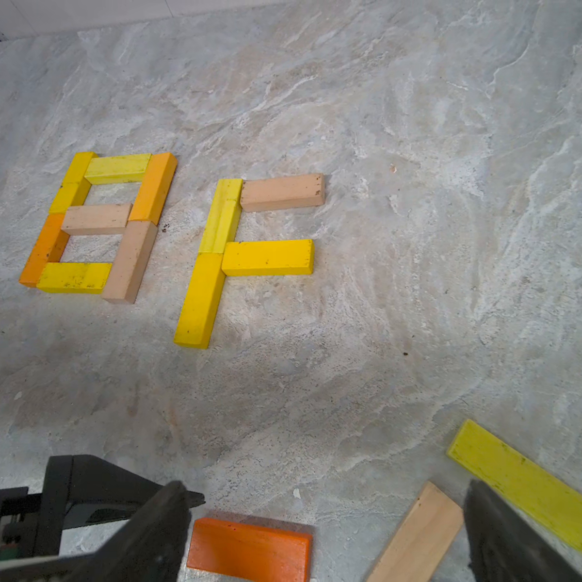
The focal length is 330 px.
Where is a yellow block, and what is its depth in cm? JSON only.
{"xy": [556, 506], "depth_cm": 21.0}
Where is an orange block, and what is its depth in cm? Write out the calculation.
Position in the image: (52, 239)
Opposite edges: (31, 286), (64, 214)
Apparent span = √((64 - 31)² + (286 - 214)²) = 79 px
Physical span ≈ 9.0 cm
Distance from the camera = focal length × physical span / apparent span = 330 × 9.0 / 79 = 37.6 cm
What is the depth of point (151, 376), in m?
0.311
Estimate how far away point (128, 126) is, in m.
0.454
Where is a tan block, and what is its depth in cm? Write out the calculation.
Position in the image: (298, 190)
Opposite edges: (240, 196), (324, 188)
Apparent span = √((324 - 240)² + (196 - 188)²) = 84 px
Physical span ≈ 9.2 cm
Distance from the camera = focal length × physical span / apparent span = 330 × 9.2 / 84 = 36.1 cm
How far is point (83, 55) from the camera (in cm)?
54.7
